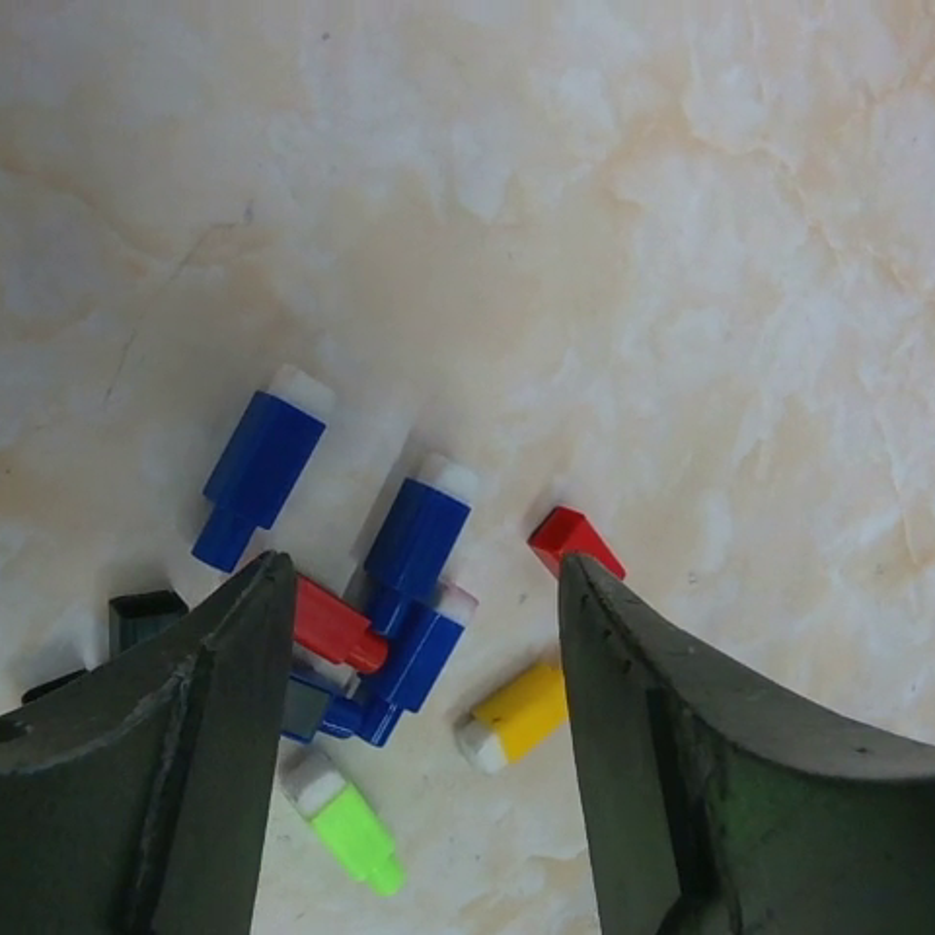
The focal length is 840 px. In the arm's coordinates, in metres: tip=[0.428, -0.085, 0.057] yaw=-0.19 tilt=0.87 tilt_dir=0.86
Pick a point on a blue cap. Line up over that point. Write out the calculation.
Blue cap: pixel (258, 466)
Spot straight below the gripper: (329, 534)
Offset right in the image ≈ -0.020 m
Offset up in the image ≈ 0.018 m
Image right, in the arm's axes = (cos(yaw), sin(yaw)) = (cos(-0.19), sin(-0.19)) = (0.982, -0.189)
Image up, in the arm's axes = (-sin(yaw), cos(yaw)) = (0.189, 0.982)
Move = offset right × image right + offset up × image up = -0.020 × (0.982, -0.189) + 0.018 × (0.189, 0.982) = (-0.016, 0.021) m
New position = tip + move = (0.428, -0.085) + (-0.016, 0.021) = (0.412, -0.064) m
Distance to move = √((-0.016)² + 0.021²) = 0.026 m
Lined up before the move (within 0.02 m)? 0.026 ≥ 0.02, so no
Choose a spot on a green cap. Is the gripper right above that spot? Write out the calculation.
Green cap: pixel (345, 822)
Spot straight below the gripper: (329, 534)
Offset right in the image ≈ 0.000 m
Offset up in the image ≈ -0.064 m
Image right, in the arm's axes = (cos(yaw), sin(yaw)) = (cos(-0.19), sin(-0.19)) = (0.982, -0.189)
Image up, in the arm's axes = (-sin(yaw), cos(yaw)) = (0.189, 0.982)
Move = offset right × image right + offset up × image up = 0.000 × (0.982, -0.189) + (-0.064) × (0.189, 0.982) = (-0.012, -0.063) m
New position = tip + move = (0.428, -0.085) + (-0.012, -0.063) = (0.416, -0.148) m
Distance to move = √((-0.012)² + (-0.063)²) = 0.064 m
Lined up (within 0.02 m)? 0.064 ≥ 0.02, so no
